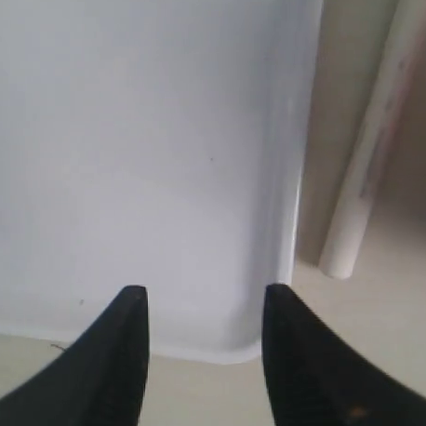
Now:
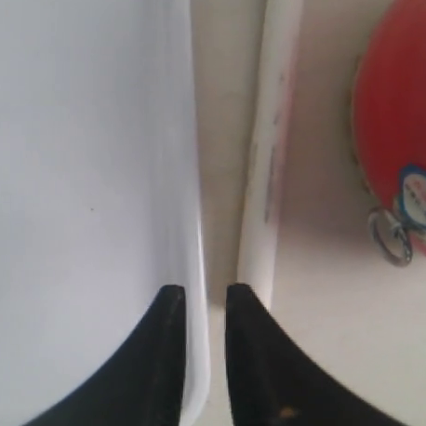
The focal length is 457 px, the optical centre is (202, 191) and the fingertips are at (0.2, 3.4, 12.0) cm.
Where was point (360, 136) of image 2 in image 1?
out of view
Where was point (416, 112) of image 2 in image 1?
out of view
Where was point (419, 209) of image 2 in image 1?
out of view
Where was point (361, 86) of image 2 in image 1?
out of view
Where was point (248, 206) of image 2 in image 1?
[347, 180]
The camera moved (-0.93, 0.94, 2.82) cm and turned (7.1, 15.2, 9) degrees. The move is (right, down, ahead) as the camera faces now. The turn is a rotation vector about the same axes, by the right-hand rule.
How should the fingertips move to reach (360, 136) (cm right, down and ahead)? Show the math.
Same point in image 1: out of view, so can't triangulate
Depth by eye ≈ 16.1 cm
Right of the camera = (x - centre x) · depth / focal length = (360 - 202) · 16.1 / 457 = 5.6 cm
Down from the camera = (y - centre y) · depth / focal length = (136 - 191) · 16.1 / 457 = -1.9 cm
From the fingertips = (right, down, depth) - fingertips = (5.6, -1.9, 16.1) - (0.2, 3.4, 12.0) = (5.4, -5.3, 4.1) cm
Between the fingers? no
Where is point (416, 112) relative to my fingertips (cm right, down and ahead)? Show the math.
Same point in image 1: out of view, so can't triangulate
Depth by eye ≈ 12.4 cm
Right of the camera = (x - centre x) · depth / focal length = (416 - 202) · 12.4 / 457 = 5.8 cm
Down from the camera = (y - centre y) · depth / focal length = (112 - 191) · 12.4 / 457 = -2.1 cm
From the fingertips = (right, down, depth) - fingertips = (5.8, -2.1, 12.4) - (0.2, 3.4, 12.0) = (5.6, -5.5, 0.4) cm
Between the fingers? no
